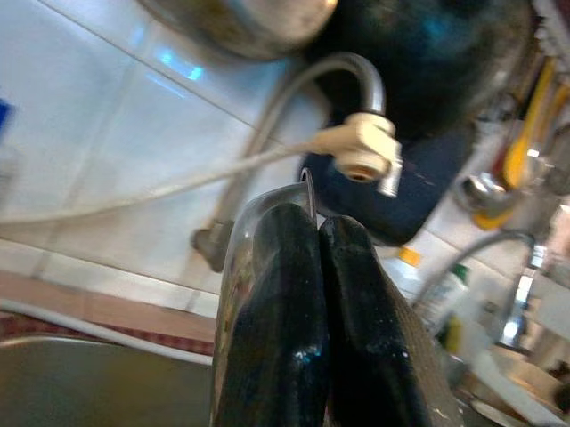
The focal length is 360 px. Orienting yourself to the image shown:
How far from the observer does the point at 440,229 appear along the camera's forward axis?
0.697 metres

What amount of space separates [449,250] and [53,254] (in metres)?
0.676

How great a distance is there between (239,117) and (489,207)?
491 millimetres

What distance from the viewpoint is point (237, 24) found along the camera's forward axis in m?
0.302

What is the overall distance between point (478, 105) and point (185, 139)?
0.350 meters

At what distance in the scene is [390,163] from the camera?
1.034 feet

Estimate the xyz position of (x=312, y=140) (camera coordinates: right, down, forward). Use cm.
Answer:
(2.2, -6.8, 32.9)

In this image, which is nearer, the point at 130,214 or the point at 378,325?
the point at 378,325

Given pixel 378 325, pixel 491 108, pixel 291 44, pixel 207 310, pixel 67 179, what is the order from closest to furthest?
pixel 378 325 < pixel 291 44 < pixel 67 179 < pixel 207 310 < pixel 491 108

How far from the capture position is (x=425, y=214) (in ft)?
1.950

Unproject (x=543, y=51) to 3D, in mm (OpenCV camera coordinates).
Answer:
(420, -271, 585)

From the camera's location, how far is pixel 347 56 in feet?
1.157

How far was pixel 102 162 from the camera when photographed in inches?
15.20

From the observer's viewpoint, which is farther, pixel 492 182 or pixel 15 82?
pixel 492 182

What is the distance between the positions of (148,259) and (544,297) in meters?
0.757

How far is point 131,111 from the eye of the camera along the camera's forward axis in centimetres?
38.6

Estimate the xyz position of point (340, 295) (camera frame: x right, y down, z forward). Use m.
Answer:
(0.009, 0.014, 0.064)

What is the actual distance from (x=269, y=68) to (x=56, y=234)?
1.014 ft

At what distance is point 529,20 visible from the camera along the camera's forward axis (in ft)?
1.264

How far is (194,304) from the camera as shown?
497 millimetres

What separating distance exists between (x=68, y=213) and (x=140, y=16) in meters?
0.219

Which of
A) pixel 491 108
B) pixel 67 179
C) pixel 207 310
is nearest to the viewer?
pixel 67 179
